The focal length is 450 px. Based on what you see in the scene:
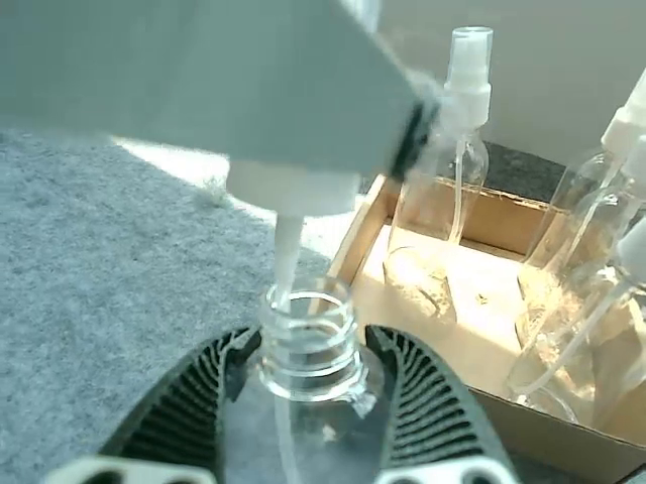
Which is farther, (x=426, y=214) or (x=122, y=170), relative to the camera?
(x=122, y=170)

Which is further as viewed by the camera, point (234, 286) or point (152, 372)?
point (234, 286)

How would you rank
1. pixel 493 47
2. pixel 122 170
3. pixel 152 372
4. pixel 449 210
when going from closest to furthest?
pixel 152 372 < pixel 449 210 < pixel 122 170 < pixel 493 47

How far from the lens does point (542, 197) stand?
367 mm

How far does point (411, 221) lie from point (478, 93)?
80 mm

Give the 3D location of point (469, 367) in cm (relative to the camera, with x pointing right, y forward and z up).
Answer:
(6.9, 23.5, -6.4)

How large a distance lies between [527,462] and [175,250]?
0.22m

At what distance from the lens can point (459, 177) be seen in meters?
0.23

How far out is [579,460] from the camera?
0.19 m

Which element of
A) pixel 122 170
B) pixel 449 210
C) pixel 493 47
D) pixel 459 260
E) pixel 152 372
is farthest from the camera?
pixel 493 47

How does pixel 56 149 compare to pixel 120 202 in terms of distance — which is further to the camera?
pixel 56 149

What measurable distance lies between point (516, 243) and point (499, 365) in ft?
0.33

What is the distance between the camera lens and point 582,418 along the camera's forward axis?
0.22m

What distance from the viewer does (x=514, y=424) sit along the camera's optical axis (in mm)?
190

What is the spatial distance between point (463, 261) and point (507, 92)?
19.6cm

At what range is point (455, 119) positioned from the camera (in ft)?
0.70

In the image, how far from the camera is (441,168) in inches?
9.07

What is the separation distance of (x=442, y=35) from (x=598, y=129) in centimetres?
15.6

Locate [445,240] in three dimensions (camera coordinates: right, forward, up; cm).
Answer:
(6.4, 26.4, 0.1)

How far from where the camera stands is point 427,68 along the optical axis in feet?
1.41

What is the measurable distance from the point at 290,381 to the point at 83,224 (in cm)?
23.4

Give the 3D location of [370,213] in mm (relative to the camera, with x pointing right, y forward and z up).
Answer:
(23, 288, 19)

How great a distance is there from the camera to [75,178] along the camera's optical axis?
12.72 inches
